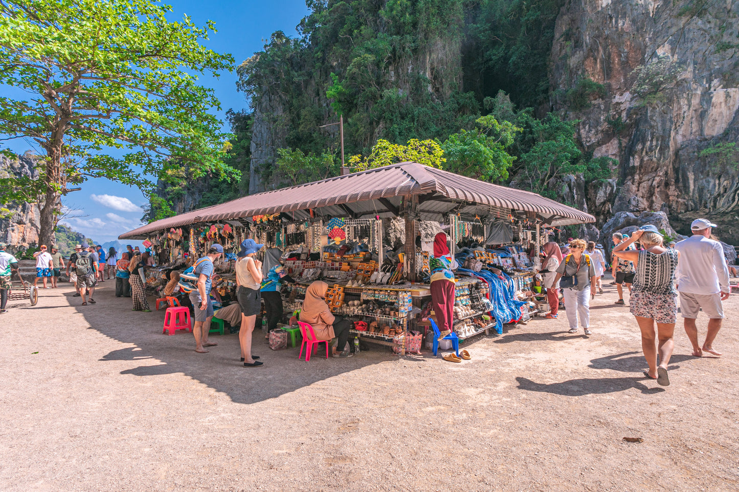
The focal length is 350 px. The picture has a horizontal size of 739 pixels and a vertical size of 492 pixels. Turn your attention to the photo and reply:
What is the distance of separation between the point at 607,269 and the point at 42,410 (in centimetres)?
2482

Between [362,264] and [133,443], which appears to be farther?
[362,264]

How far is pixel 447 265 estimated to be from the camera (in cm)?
563

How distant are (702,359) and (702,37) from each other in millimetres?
33562

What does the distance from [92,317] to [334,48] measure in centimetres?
3373

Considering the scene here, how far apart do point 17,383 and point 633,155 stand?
34132mm

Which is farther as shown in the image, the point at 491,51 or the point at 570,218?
the point at 491,51

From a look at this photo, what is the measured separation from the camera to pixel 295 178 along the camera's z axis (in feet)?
99.4

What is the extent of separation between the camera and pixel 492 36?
35.5 meters

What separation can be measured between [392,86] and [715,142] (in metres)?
24.0

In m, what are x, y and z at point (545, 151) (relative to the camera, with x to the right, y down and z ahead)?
(12.66, -6.75, 25.16)

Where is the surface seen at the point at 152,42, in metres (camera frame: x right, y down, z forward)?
(-9.40, -8.81, 15.17)

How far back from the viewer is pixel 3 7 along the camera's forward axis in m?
12.6

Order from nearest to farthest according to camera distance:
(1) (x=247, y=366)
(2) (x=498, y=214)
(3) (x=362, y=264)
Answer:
(1) (x=247, y=366) < (3) (x=362, y=264) < (2) (x=498, y=214)

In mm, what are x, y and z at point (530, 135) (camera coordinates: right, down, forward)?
(13071, -9033, 28547)

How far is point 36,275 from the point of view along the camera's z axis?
43.5 ft

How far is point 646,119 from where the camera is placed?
26172 mm

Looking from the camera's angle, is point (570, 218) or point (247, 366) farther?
point (570, 218)

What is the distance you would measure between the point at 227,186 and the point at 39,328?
1500 inches

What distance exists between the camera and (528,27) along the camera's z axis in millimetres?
33875

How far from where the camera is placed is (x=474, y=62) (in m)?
36.6

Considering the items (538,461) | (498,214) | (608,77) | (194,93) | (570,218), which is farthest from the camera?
(608,77)

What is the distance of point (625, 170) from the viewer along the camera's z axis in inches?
1065
